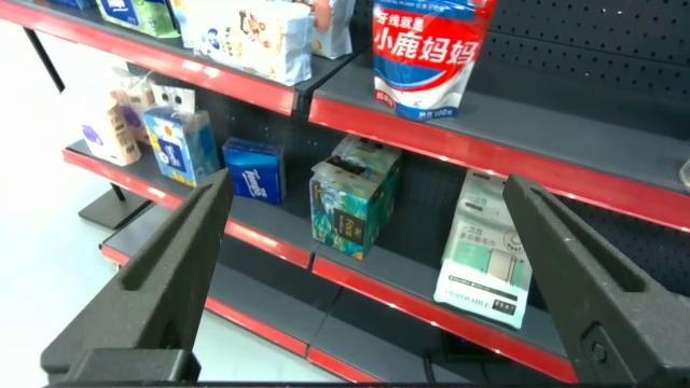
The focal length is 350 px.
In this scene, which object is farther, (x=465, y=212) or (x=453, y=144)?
(x=465, y=212)

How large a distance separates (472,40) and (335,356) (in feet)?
2.78

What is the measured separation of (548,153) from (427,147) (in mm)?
151

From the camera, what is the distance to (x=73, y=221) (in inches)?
53.01

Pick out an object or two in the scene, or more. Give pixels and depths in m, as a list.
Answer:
- teal box [354,199]: 0.681 m

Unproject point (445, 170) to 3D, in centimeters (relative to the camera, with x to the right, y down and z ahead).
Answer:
(23.9, -6.7, 84.4)

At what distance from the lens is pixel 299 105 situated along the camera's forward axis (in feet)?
1.79

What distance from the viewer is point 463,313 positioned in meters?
0.70

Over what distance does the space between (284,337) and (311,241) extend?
0.37 metres

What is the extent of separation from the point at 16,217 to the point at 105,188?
29.8 centimetres

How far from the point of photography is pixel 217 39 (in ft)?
1.80

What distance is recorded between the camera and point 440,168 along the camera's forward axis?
33.24 inches

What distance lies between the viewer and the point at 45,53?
106.2 centimetres

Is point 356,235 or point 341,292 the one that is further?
point 341,292

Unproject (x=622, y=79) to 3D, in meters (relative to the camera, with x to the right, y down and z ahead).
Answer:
(0.480, -0.208, 0.612)

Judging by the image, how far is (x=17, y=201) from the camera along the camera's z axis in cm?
137.6

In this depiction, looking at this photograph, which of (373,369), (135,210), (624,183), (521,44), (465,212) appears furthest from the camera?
(135,210)

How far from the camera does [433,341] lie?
103.3cm
